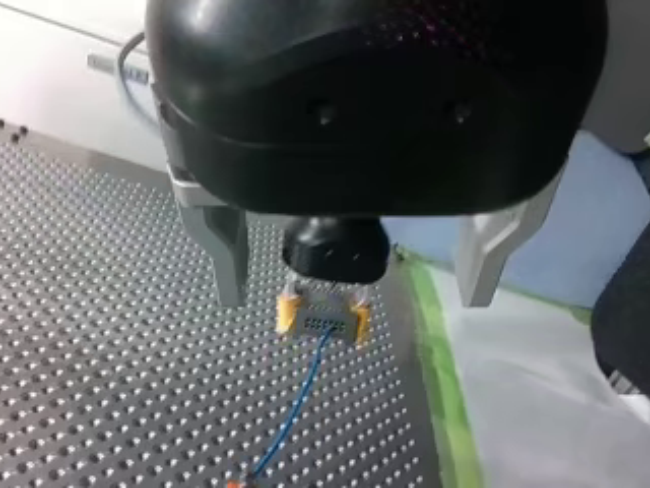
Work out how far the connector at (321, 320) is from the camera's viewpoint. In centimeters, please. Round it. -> around 43 cm
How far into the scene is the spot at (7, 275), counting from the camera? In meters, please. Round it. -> around 0.54 m
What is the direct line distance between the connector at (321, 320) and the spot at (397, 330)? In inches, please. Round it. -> around 11 in
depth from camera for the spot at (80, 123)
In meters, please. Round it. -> around 0.96 m
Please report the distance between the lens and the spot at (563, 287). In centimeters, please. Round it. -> around 97 cm
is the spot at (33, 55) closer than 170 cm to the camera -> yes
